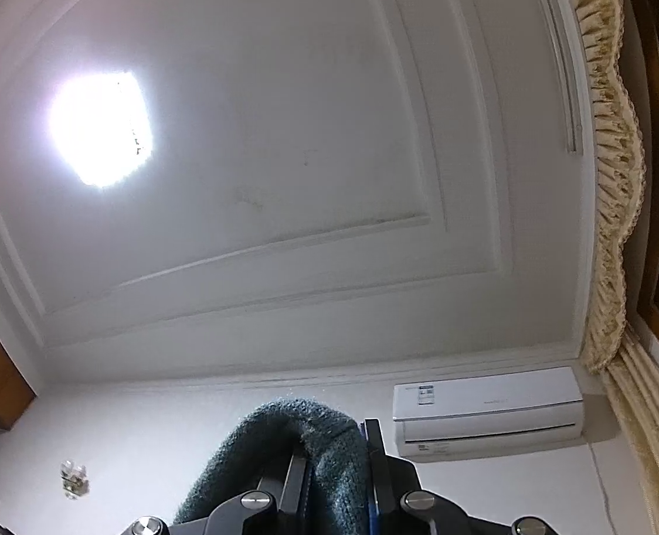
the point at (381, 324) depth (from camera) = 1.96 m
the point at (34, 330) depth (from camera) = 2.60 m
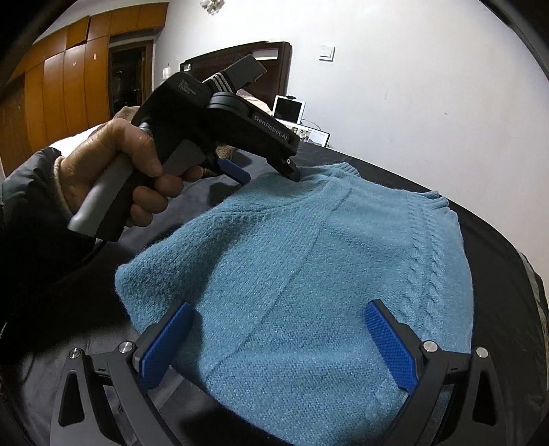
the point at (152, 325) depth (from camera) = 0.08 m
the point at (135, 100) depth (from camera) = 2.44 m
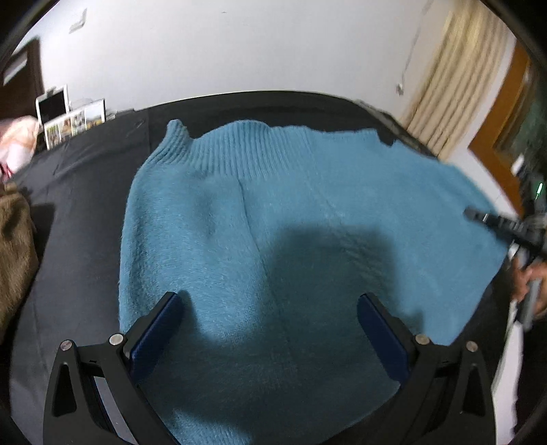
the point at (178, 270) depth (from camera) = 0.12 m
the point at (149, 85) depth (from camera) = 0.58 m
